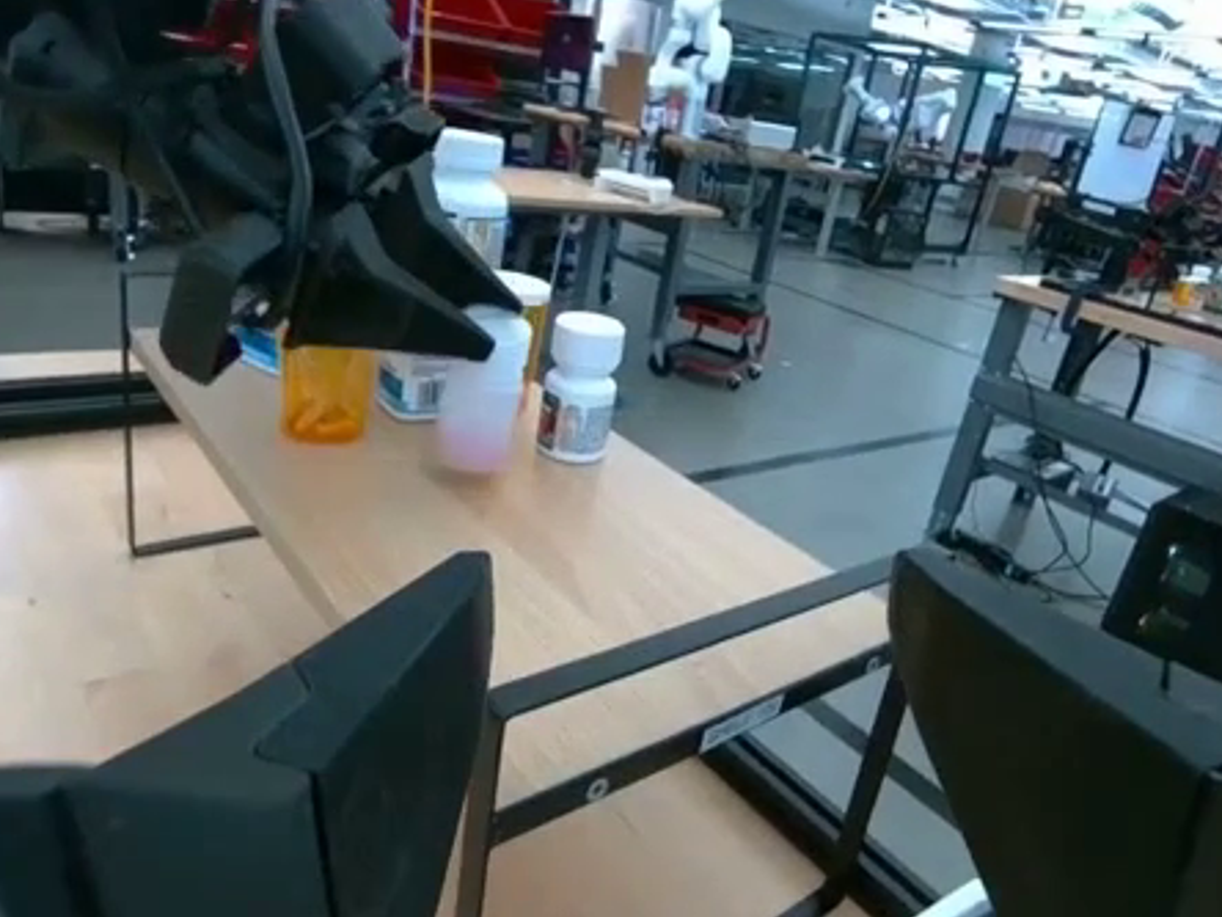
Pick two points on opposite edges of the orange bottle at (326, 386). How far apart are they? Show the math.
Actual span: about 4.0 cm
Edge pixels: (282, 386), (372, 386)
Apparent span = 372 - 282 = 90 px
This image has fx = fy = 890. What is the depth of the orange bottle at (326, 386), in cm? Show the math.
Depth = focal length * actual span / apparent span = 890 * 4.0 / 90 = 39.6 cm
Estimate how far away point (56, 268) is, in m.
3.47
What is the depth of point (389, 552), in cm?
32.8
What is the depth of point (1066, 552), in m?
2.75
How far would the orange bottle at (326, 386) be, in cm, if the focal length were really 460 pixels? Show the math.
Depth = focal length * actual span / apparent span = 460 * 4.0 / 90 = 20.4 cm
